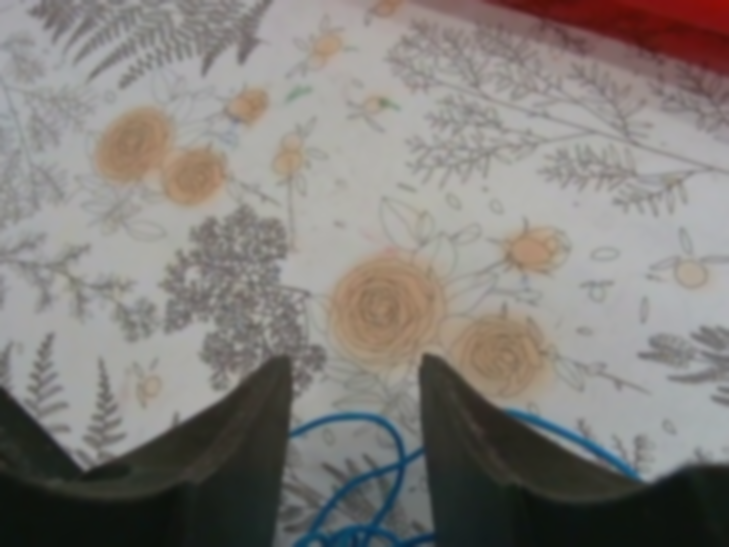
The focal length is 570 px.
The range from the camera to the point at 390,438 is 17.8 cm.
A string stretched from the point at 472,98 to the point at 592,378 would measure 11.5 cm.
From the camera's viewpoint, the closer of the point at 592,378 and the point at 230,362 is the point at 592,378.
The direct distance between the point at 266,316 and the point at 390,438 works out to 6.4 cm.
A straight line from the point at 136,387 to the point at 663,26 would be 23.8 cm long.
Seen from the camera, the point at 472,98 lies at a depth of 22.2 cm.
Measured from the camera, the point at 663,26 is 21.4 cm away.
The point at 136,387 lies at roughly 20.8 cm from the camera.
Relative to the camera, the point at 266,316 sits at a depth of 20.7 cm.
